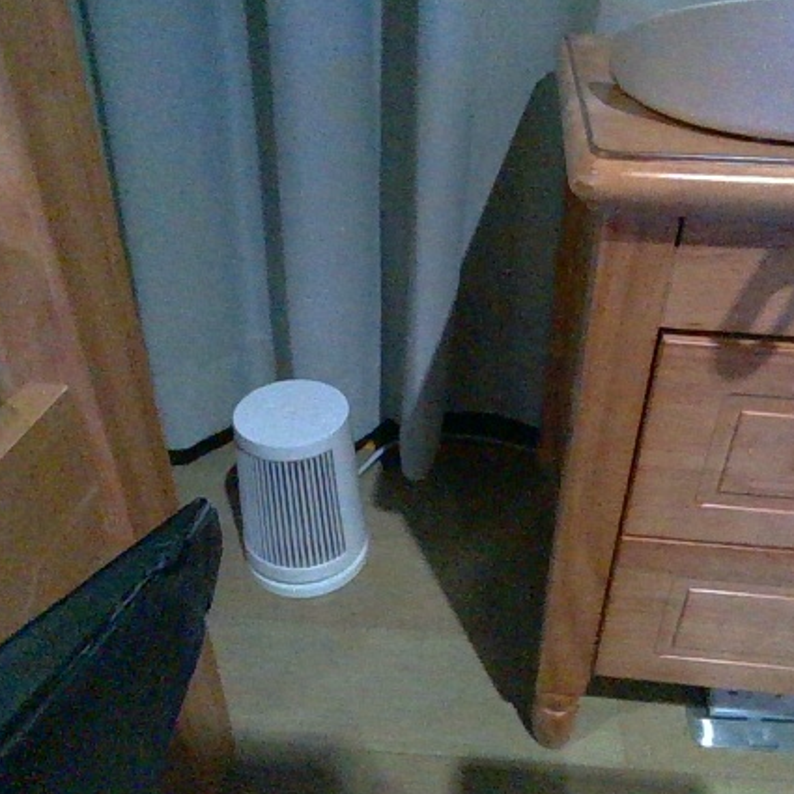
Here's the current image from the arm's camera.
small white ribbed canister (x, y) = 299,488
